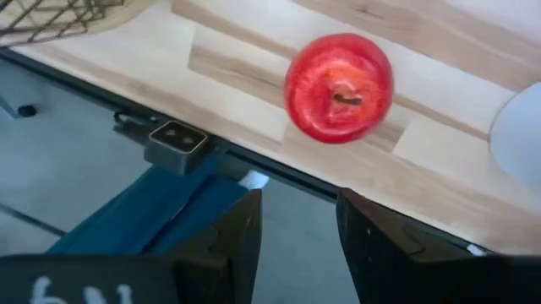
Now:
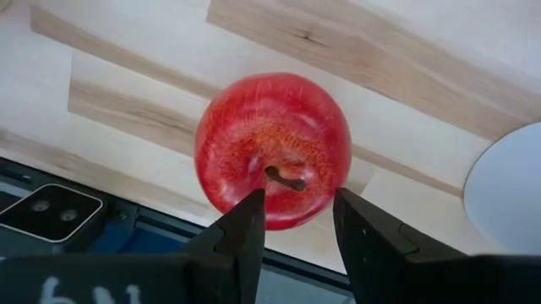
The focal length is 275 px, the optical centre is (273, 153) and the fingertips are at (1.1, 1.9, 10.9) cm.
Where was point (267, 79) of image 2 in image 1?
[338, 36]
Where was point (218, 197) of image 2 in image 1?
[301, 114]
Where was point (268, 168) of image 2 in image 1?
[336, 95]
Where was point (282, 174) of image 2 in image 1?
[346, 97]
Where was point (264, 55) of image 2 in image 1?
[330, 24]
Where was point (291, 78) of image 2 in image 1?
[354, 35]
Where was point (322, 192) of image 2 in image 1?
[372, 111]
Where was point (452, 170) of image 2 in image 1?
[480, 116]
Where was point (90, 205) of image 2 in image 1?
[199, 136]
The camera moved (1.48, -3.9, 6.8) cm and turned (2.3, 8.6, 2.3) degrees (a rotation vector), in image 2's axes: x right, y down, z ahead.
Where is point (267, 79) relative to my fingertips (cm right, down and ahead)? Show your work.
In image 1: (338, 36)
Lens distortion: small
Corrected for the turn = (338, 36) rotated by (-2.3, -8.6, -2.3) degrees = (291, 50)
Parallax in y = 50 - 79 = -29 px
Pixels from centre = 50 - 153 = -103 px
Depth = (focal length * move down - pixels from centre * move ahead) / parallax = (275 * (-3.9) - (-103) * 6.8) / (-29) = (-1072.5 - (-700.4)) / (-29) = -372.1 / (-29) = 12.8 cm
Right of the camera = (x - centre x) * depth / focal length = (267 - 273) * 12.8 / 275 = -0.3 cm
Down from the camera = (y - centre y) * depth / focal length = (79 - 153) * 12.8 / 275 = -3.4 cm
From the fingertips = (right, down, depth) - fingertips = (-0.3, -3.4, 12.8) - (1.1, 1.9, 10.9) = (-1.4, -5.3, 1.9) cm
Would closing now pinch that exact spot? no
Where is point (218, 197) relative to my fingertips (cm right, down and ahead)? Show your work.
In image 1: (301, 114)
Lens distortion: small
Corrected for the turn = (301, 114) rotated by (-2.3, -8.6, -2.3) degrees = (258, 125)
Parallax in y = 125 - 197 = -72 px
Pixels from centre = 125 - 153 = -28 px
Depth = (focal length * move down - pixels from centre * move ahead) / parallax = (275 * (-3.9) - (-28) * 6.8) / (-72) = (-1072.5 - (-190.4)) / (-72) = -882.1 / (-72) = 12.3 cm
Right of the camera = (x - centre x) * depth / focal length = (218 - 273) * 12.3 / 275 = -2.5 cm
Down from the camera = (y - centre y) * depth / focal length = (197 - 153) * 12.3 / 275 = 2.0 cm
From the fingertips = (right, down, depth) - fingertips = (-2.5, 2.0, 12.3) - (1.1, 1.9, 10.9) = (-3.6, 0.1, 1.4) cm
Would closing now pinch that exact spot? maybe
